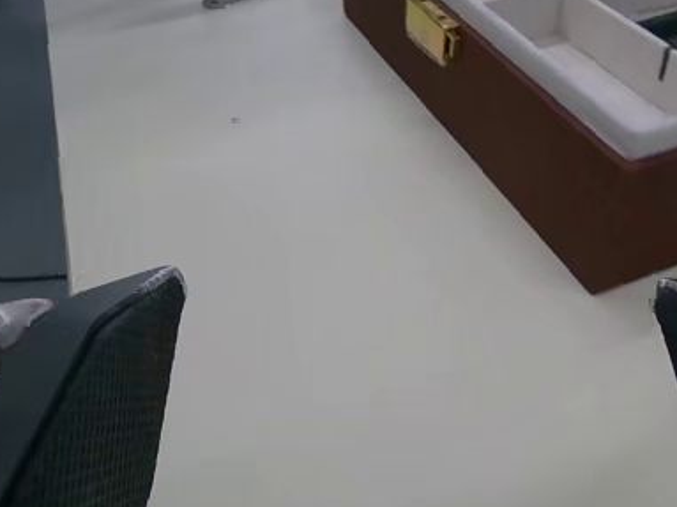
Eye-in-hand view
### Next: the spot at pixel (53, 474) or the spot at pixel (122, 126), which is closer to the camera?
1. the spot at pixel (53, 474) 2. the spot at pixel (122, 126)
1. the spot at pixel (53, 474)

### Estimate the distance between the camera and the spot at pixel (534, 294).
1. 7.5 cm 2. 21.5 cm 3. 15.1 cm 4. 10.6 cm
2. 21.5 cm

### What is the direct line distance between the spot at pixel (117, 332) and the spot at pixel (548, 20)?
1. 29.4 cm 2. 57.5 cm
1. 29.4 cm

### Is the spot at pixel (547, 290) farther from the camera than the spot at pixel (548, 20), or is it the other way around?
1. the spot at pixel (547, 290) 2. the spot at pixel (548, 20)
2. the spot at pixel (548, 20)

